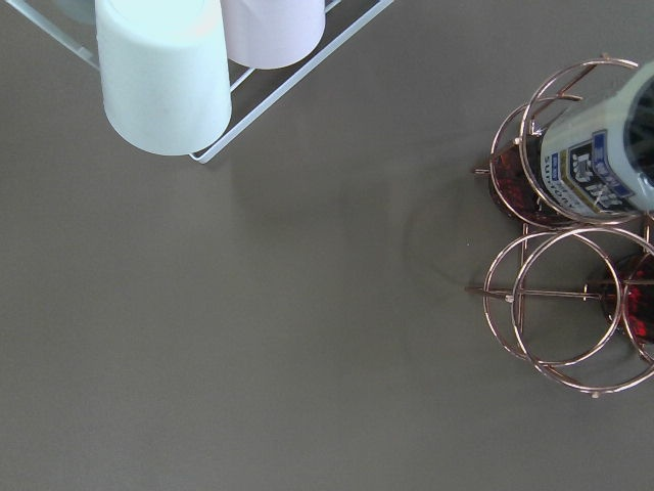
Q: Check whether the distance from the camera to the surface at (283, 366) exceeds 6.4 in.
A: yep
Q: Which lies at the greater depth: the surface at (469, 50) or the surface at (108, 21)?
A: surface at (469, 50)
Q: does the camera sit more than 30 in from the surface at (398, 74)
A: nope
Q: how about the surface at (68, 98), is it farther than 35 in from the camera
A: nope
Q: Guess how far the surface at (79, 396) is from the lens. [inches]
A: 15.1
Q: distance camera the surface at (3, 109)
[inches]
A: 15.3
